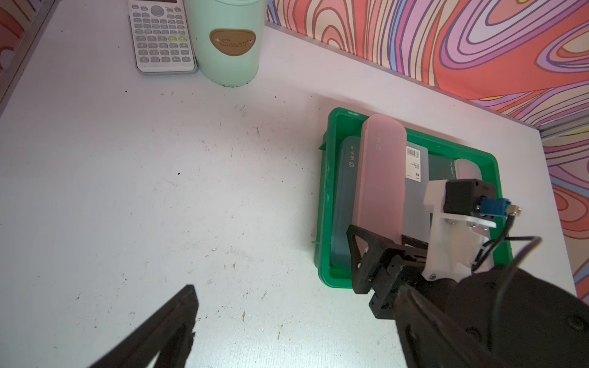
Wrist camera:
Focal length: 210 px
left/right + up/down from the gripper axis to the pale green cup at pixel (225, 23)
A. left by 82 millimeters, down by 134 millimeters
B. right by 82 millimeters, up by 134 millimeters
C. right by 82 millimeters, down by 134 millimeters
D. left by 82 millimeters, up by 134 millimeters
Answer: D. left by 82 millimeters, up by 134 millimeters
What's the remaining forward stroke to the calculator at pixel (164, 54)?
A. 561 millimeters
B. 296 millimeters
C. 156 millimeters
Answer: B. 296 millimeters
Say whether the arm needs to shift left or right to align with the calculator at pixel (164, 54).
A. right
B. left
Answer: B. left
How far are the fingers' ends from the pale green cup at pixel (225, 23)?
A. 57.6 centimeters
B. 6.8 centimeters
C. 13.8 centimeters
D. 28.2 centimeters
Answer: D. 28.2 centimeters
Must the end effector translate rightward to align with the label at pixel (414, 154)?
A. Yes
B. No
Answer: A. Yes
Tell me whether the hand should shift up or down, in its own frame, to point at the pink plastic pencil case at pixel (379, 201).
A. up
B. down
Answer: B. down
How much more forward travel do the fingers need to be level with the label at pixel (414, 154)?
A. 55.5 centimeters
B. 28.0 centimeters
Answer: B. 28.0 centimeters
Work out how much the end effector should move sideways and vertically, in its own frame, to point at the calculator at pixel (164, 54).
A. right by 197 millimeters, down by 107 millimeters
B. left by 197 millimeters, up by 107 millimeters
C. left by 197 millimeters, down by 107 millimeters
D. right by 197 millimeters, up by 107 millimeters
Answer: B. left by 197 millimeters, up by 107 millimeters
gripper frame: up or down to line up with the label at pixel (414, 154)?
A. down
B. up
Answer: A. down
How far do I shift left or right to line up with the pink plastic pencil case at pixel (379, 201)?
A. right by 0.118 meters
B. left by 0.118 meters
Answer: A. right by 0.118 meters
